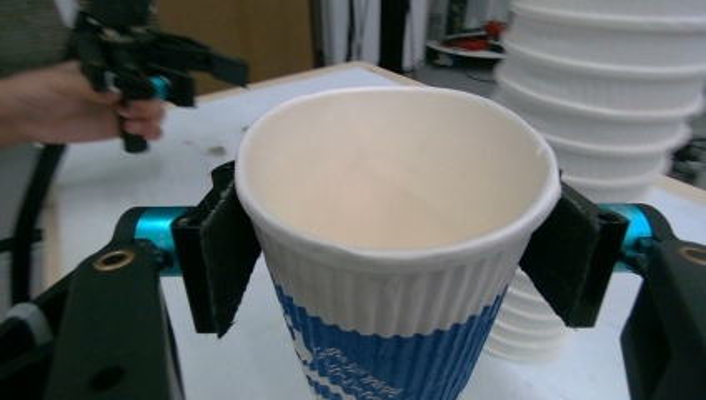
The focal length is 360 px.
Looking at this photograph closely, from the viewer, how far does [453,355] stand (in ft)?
0.263

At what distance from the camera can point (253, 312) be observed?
0.835ft

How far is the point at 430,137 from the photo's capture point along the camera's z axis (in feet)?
0.347

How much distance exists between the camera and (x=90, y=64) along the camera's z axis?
10.04 inches

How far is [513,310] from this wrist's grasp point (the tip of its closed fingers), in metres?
0.130

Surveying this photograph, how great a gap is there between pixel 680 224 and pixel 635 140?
0.268 metres

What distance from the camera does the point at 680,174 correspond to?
150.8 cm

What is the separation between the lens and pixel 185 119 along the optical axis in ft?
1.731

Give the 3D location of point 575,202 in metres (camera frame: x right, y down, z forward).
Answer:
(0.049, 0.001, 0.079)

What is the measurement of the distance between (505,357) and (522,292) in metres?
0.059

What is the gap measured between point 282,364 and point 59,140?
0.978ft

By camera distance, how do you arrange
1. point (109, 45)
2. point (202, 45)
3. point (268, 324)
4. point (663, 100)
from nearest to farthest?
point (663, 100), point (268, 324), point (109, 45), point (202, 45)

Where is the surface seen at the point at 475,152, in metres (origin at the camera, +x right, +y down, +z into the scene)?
(0.034, -0.013, 0.100)

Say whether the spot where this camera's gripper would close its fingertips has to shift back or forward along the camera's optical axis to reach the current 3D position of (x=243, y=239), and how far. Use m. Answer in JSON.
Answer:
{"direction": "back", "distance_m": 0.025}

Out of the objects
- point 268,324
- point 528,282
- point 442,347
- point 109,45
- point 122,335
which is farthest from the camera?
point 109,45

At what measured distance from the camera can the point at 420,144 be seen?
0.107 m

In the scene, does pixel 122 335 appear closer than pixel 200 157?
Yes

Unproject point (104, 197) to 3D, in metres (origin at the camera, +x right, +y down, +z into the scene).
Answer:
(-0.257, -0.002, 0.372)

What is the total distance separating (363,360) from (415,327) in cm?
1.6

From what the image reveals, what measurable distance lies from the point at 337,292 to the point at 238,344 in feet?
0.653

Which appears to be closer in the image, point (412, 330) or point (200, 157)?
point (412, 330)

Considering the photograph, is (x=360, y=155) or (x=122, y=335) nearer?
(x=122, y=335)

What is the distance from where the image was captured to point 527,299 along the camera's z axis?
7.49 inches

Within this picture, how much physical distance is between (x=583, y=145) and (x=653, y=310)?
0.089 metres

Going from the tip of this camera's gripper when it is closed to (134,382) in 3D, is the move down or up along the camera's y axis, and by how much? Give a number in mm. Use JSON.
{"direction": "down", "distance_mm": 16}

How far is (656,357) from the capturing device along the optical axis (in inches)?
2.51

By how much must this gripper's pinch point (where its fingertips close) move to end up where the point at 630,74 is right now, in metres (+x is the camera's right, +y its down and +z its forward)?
(0.084, -0.048, 0.008)
